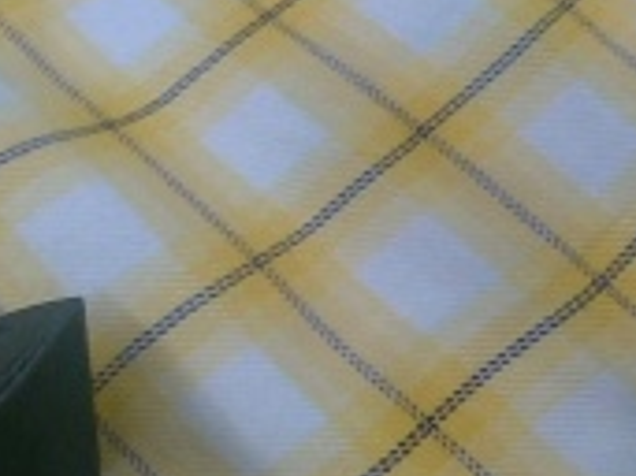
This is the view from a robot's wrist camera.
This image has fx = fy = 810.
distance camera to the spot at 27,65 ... 141 mm
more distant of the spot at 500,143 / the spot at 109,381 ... the spot at 500,143
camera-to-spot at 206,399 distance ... 98 mm
